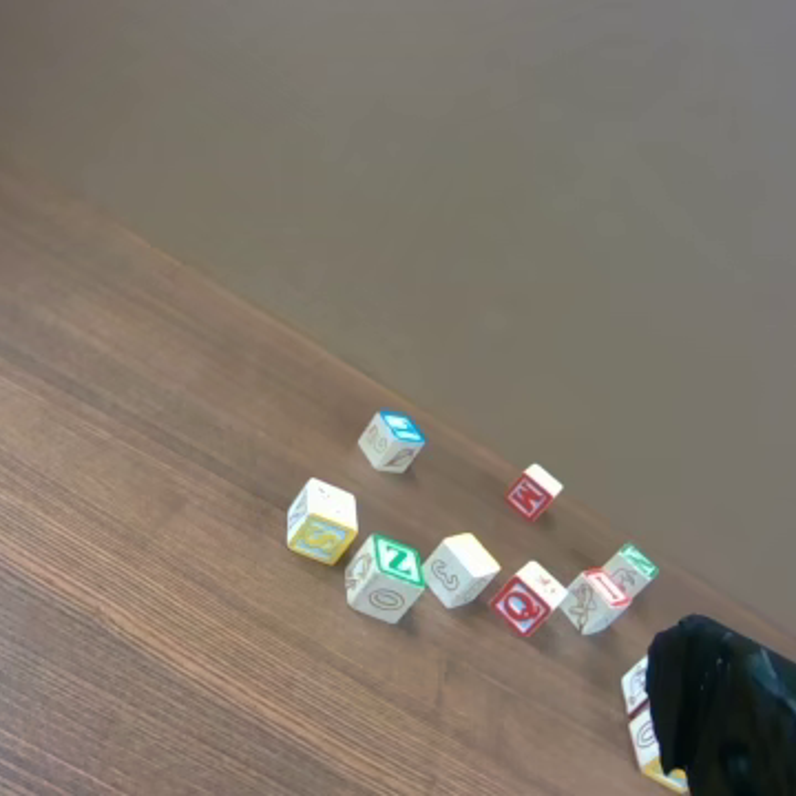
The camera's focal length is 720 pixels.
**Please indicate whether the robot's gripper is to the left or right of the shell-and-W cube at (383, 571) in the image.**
Left.

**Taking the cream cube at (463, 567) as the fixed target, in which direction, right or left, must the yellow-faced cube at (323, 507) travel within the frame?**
Right.

